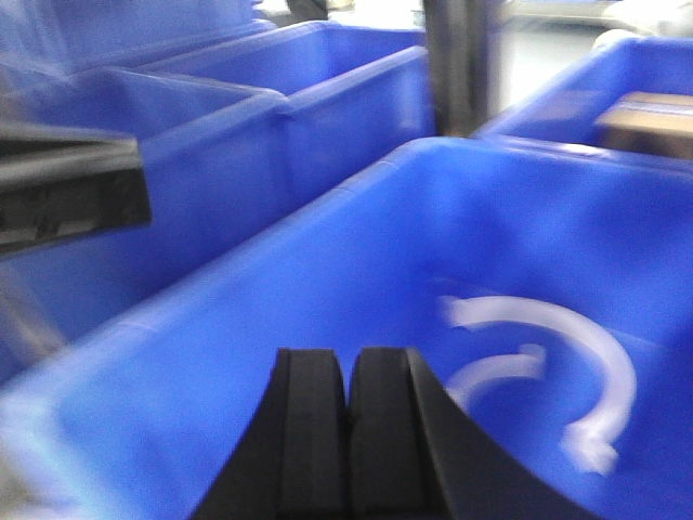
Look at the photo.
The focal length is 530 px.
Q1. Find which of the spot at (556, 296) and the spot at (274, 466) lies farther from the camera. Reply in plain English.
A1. The spot at (556, 296).

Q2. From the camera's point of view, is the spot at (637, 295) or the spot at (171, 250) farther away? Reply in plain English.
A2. The spot at (171, 250) is further away.

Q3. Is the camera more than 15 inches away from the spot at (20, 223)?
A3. No.

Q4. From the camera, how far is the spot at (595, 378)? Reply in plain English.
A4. 17.5 inches, roughly.

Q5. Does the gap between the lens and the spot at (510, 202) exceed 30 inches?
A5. No.

